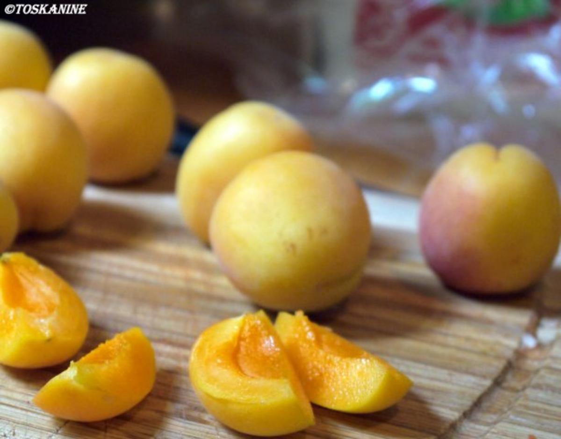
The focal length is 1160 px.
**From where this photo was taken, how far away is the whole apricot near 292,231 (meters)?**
0.328

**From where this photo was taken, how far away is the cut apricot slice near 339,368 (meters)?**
0.305

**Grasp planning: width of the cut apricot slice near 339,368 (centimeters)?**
1.8

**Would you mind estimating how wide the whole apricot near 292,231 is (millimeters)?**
45

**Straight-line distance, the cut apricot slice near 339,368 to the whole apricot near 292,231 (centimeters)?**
4.4

